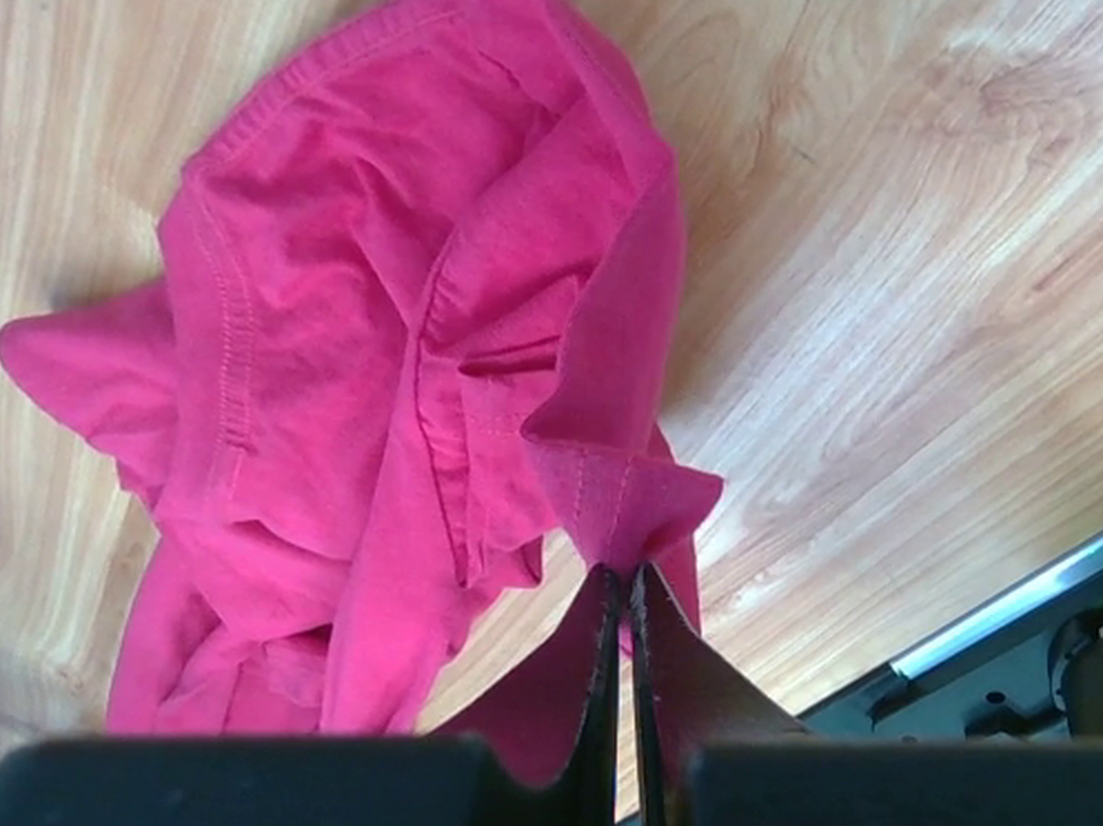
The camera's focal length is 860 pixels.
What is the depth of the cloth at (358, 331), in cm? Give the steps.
Physical size ≈ 20.2 cm
Edge pixels: (281, 66), (452, 653)
Size in the image = √((452 - 281)² + (653 - 66)²) = 611 px
Distance = focal length × physical size / size in the image = 860 × 20.2 / 611 = 28.4 cm
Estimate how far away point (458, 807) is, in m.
0.033
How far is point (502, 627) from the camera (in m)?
0.358
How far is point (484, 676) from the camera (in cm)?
38.3
